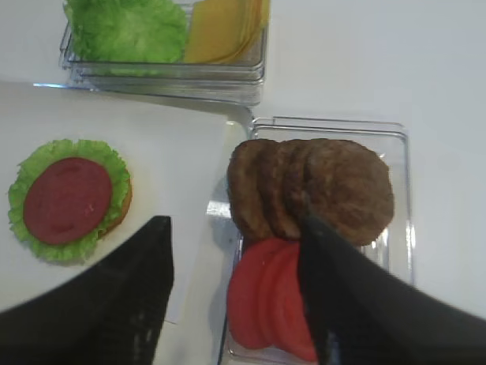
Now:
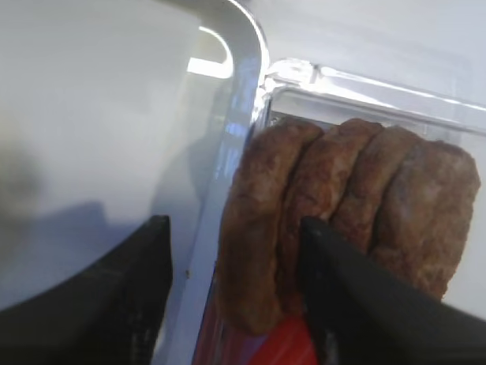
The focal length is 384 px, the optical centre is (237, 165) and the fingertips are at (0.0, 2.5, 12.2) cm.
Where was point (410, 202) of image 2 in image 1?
[315, 157]
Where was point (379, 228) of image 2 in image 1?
[304, 172]
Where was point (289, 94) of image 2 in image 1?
[262, 130]
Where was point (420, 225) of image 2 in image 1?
[323, 166]
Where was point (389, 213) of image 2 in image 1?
[307, 164]
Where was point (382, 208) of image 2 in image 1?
[305, 164]
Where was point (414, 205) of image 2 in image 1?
[317, 158]
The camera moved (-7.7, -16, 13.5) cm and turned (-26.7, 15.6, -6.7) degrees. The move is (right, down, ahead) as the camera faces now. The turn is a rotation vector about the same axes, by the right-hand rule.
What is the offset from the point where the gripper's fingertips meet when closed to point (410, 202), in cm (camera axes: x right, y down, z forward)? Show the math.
Same point in image 1: (315, 157)
Lens distortion: small
With the camera's turn undone = (315, 157) rotated by (26.7, -15.6, 6.7) degrees = (223, -33)
Disparity in y = -33 - 202 = -235 px
Pixels from centre = -33 - 165 = -198 px
Depth = (focal length * move down - pixels from centre * move ahead) / disparity = (384 * (-16) - (-198) * 13.5) / (-235) = (-6144 - (-2673)) / (-235) = -3471 / (-235) = 14.8 cm
Right of the camera = (x - centre x) * depth / focal length = (410 - 237) * 14.8 / 384 = 6.7 cm
Down from the camera = (y - centre y) * depth / focal length = (202 - 165) * 14.8 / 384 = 1.4 cm
From the fingertips = (right, down, depth) - fingertips = (6.7, 1.4, 14.8) - (0.0, 2.5, 12.2) = (6.7, -1.1, 2.6) cm
Between the fingers? no
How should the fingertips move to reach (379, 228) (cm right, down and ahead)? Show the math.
Same point in image 1: (304, 172)
Lens distortion: small
With the camera's turn undone = (304, 172) rotated by (26.7, -15.6, 6.7) degrees = (208, -17)
Disparity in y = -17 - 228 = -245 px
Pixels from centre = -17 - 165 = -182 px
Depth = (focal length * move down - pixels from centre * move ahead) / disparity = (384 * (-16) - (-182) * 13.5) / (-245) = (-6144 - (-2457)) / (-245) = -3687 / (-245) = 15.0 cm
Right of the camera = (x - centre x) * depth / focal length = (379 - 237) * 15.0 / 384 = 5.5 cm
Down from the camera = (y - centre y) * depth / focal length = (228 - 165) * 15.0 / 384 = 2.5 cm
From the fingertips = (right, down, depth) - fingertips = (5.5, 2.5, 15.0) - (0.0, 2.5, 12.2) = (5.5, 0.0, 2.8) cm
Between the fingers? no
